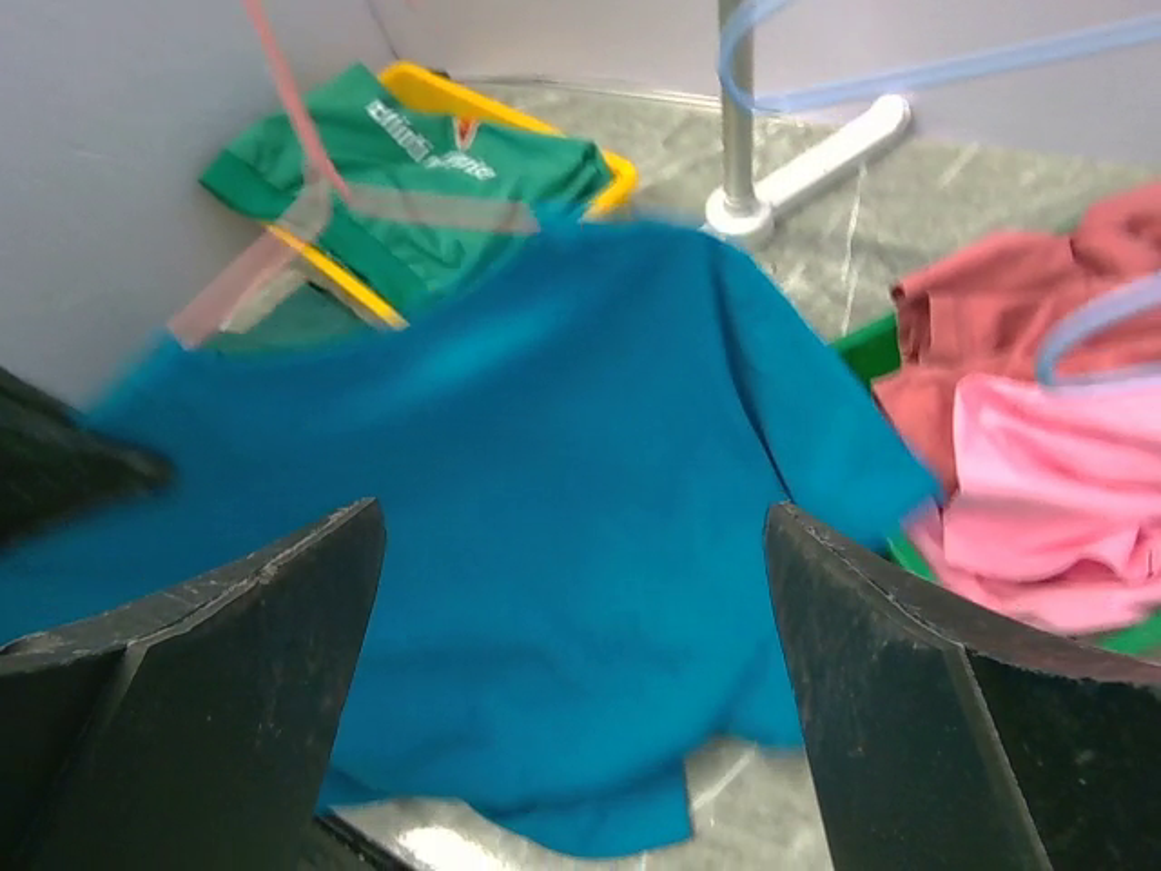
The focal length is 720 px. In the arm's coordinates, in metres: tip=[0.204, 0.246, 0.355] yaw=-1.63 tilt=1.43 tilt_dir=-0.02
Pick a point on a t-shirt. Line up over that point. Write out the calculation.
T-shirt: at (577, 440)
Spot straight below the gripper: (729, 747)
Error right in the picture ≈ -0.052 m
Error up in the picture ≈ 0.128 m
Picture right, in the arm's axes = (cos(yaw), sin(yaw)) = (cos(-1.63), sin(-1.63)) = (-0.059, -0.998)
Picture up, in the arm's axes = (-sin(yaw), cos(yaw)) = (0.998, -0.059)
Move = error right × picture right + error up × picture up = -0.052 × (-0.059, -0.998) + 0.128 × (0.998, -0.059) = (0.131, 0.044) m
Target = tip + move = (0.204, 0.246) + (0.131, 0.044) = (0.335, 0.290) m
Distance to move = √(0.131² + 0.044²) = 0.138 m
Lined up already (within 0.02 m)? 0.138 ≥ 0.02, so no
